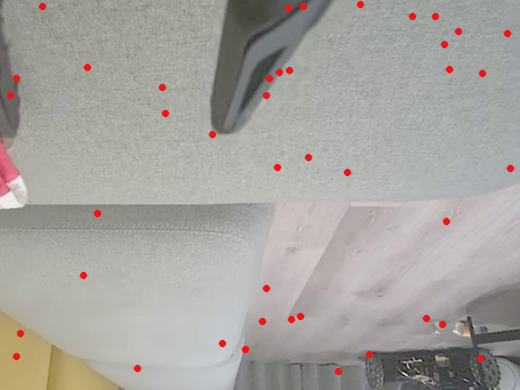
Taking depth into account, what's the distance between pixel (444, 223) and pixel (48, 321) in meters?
1.09
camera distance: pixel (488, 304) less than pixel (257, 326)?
yes
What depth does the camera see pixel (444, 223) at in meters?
1.54
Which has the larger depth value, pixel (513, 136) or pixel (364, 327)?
pixel (364, 327)
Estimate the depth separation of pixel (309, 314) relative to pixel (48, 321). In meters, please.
1.44
